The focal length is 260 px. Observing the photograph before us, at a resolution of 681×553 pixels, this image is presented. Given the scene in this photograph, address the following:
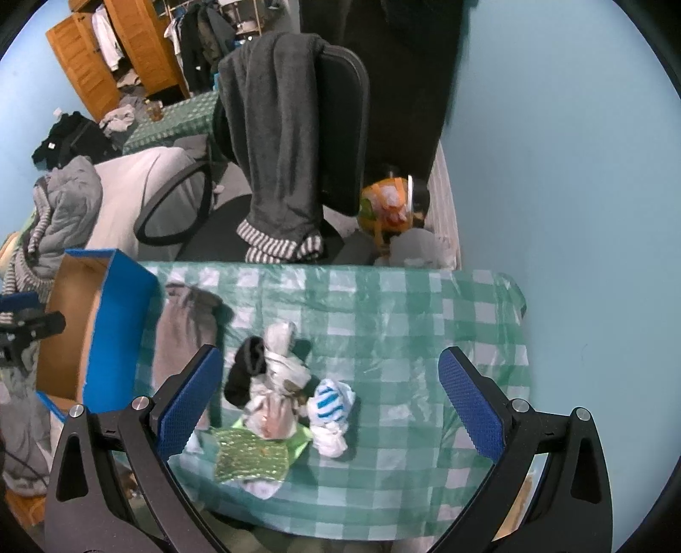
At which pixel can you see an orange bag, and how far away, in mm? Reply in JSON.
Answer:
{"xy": [383, 208], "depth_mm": 853}

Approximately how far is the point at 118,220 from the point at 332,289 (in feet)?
3.389

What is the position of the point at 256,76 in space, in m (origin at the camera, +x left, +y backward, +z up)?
(0.148, -0.402, 0.403)

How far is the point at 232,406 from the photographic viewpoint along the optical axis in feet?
0.988

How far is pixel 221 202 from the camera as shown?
4.516ft

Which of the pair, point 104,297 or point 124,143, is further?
point 124,143

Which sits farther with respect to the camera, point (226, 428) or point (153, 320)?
point (153, 320)

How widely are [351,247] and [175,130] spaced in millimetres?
1525

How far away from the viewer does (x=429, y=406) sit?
27.7 centimetres

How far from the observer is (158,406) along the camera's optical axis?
0.209ft

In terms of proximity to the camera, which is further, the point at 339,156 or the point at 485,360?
the point at 339,156

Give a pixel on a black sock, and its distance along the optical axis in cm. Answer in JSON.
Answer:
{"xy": [247, 370], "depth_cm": 27.8}

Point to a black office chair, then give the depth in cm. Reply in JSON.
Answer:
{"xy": [341, 127], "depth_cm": 40.3}

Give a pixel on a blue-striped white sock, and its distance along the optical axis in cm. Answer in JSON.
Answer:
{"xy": [330, 404], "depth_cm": 25.1}

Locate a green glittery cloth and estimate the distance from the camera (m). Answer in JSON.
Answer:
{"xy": [251, 457], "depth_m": 0.235}

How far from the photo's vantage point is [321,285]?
35.9cm

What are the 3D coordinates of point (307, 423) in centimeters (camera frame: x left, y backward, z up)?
(2.7, -28.2, -17.9)

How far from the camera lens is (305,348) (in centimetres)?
32.6

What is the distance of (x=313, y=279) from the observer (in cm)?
36.3

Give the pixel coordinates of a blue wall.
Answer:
(553, 148)

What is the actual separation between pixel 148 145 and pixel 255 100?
1.444m

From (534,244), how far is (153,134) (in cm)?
197.4

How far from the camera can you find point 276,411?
256 mm
